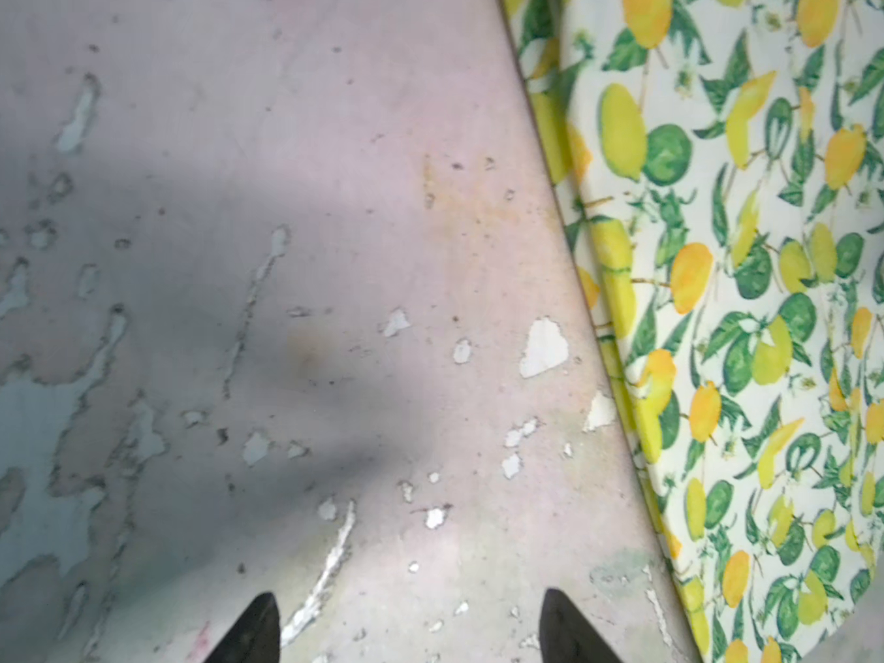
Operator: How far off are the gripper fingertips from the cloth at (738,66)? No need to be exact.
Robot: About 7 inches
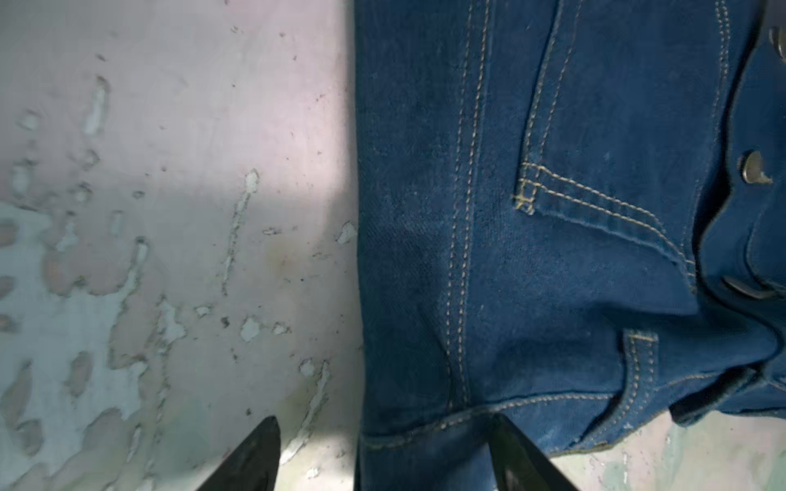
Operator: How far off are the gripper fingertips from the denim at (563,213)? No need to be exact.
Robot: About 4 inches
